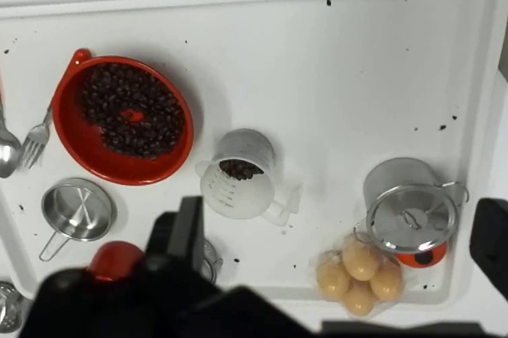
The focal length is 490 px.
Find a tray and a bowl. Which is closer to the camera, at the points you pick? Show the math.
Tray: pixel (342, 66), depth ≈ 55.3 cm
Bowl: pixel (127, 171), depth ≈ 62.0 cm
Compare the depths: 55.3 < 62.0
Closer: tray
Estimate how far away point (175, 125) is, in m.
0.590
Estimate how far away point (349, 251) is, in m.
0.644
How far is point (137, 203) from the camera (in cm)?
67.5
